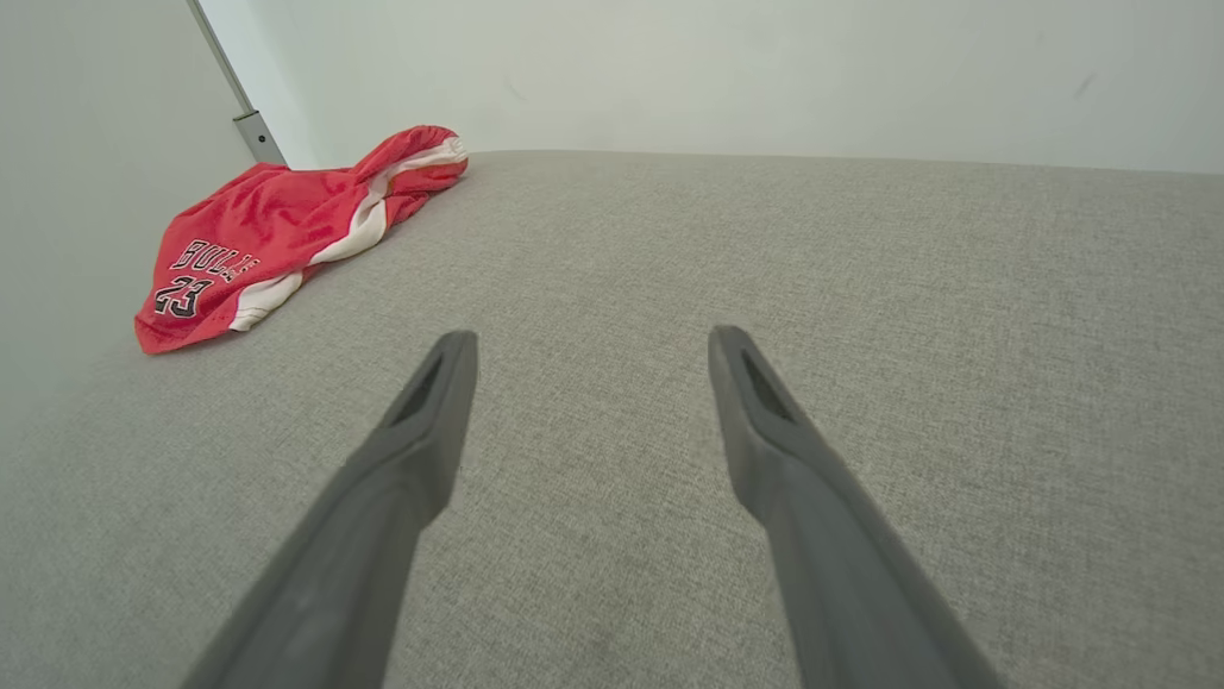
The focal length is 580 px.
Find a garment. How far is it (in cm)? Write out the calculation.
Position in the image: (287, 221)
Endpoints: (134, 324), (432, 126)
Span in pixels = sqrt((432 - 134)**2 + (324 - 126)**2) = 358 px
Physical span ~ 25.3 cm
Distance from the camera = focal length * physical span / span in pixels = 580 * 25.3 / 358 = 41.0 cm
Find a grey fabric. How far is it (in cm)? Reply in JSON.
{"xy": [1065, 340], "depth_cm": 19.5}
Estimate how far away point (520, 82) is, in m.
0.710
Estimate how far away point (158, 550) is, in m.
0.235
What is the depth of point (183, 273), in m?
0.378
